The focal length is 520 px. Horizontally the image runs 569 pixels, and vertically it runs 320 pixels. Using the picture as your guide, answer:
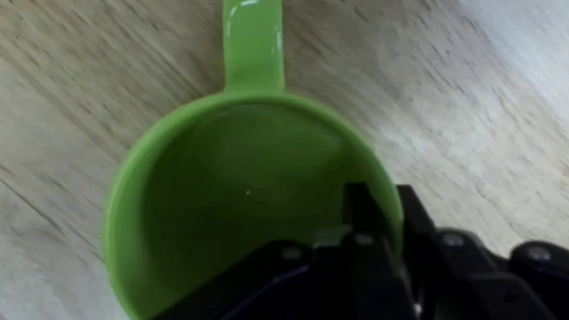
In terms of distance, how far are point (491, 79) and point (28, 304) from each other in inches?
9.59

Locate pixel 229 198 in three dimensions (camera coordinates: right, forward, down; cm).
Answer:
(-2.3, 21.9, 1.6)

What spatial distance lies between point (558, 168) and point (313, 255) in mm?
180

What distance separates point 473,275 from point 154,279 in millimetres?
109

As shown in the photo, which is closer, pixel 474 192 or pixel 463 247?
pixel 463 247

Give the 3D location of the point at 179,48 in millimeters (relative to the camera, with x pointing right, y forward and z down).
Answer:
(-47, 229, -49)

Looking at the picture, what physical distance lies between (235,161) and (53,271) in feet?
0.35

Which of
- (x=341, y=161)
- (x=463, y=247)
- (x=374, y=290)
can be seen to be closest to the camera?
(x=374, y=290)

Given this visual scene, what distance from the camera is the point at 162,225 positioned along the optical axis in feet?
0.63

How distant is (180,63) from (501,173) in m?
0.16

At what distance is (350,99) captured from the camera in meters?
0.24

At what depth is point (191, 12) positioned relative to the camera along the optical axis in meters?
0.23

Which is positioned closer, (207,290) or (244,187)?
(207,290)

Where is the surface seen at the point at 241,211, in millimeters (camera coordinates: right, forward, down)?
(-18, 219, 22)

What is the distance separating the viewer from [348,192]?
0.16m

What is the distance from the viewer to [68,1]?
22.3cm

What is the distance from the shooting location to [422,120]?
241 mm

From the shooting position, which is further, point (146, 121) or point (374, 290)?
point (146, 121)

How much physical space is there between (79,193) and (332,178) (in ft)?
0.39

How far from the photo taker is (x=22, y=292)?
24.7 cm

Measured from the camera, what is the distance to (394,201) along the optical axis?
14.9 centimetres

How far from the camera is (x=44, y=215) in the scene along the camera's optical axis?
0.24 meters

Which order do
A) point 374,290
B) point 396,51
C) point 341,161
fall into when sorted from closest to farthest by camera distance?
point 374,290
point 341,161
point 396,51
